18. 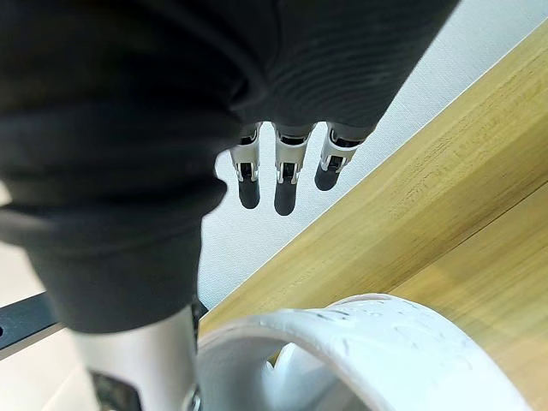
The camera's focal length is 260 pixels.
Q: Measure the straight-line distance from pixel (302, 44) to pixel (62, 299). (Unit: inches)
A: 2.8 in.
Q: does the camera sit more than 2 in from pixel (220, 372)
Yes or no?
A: Yes.
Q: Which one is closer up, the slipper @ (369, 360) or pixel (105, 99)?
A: Pixel (105, 99).
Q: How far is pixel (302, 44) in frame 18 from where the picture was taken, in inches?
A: 2.0 in.
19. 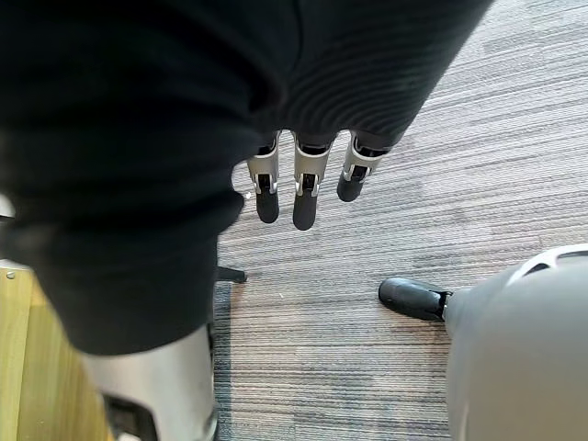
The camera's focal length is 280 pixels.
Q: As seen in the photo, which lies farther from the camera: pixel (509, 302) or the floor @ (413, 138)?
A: The floor @ (413, 138).
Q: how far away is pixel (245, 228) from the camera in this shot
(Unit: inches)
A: 26.3 in.
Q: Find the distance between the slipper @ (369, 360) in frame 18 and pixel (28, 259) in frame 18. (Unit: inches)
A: 3.5 in.
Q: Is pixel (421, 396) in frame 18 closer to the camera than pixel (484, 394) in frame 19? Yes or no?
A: Yes.
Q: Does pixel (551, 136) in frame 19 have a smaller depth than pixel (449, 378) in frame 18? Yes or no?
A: No.
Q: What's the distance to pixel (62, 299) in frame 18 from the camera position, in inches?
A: 2.1 in.
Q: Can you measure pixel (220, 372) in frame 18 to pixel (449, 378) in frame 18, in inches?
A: 3.4 in.
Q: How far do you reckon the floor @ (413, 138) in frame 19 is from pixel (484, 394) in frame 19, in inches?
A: 21.9 in.
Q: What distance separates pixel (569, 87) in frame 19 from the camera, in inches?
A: 19.8 in.
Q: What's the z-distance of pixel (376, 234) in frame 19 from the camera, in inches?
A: 22.3 in.
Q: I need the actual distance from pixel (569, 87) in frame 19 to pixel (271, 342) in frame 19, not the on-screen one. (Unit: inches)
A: 30.2 in.
